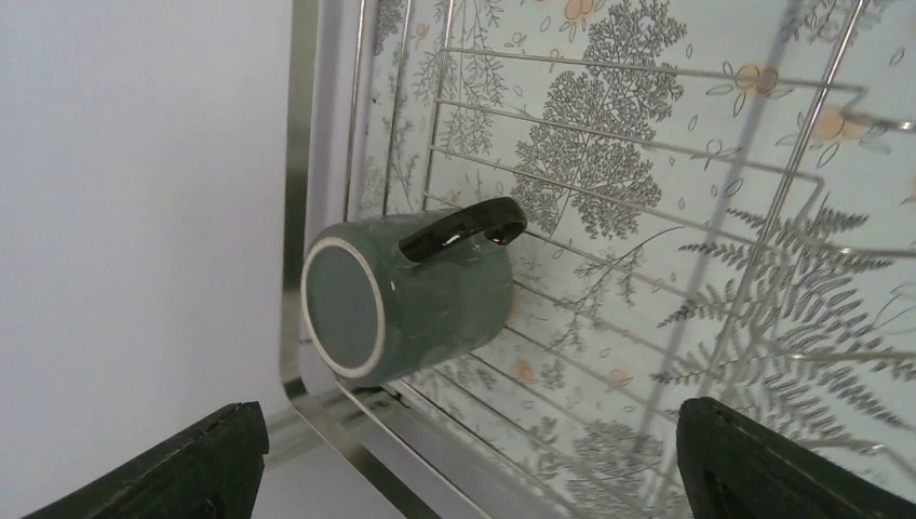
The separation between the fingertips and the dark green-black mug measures 127 mm.
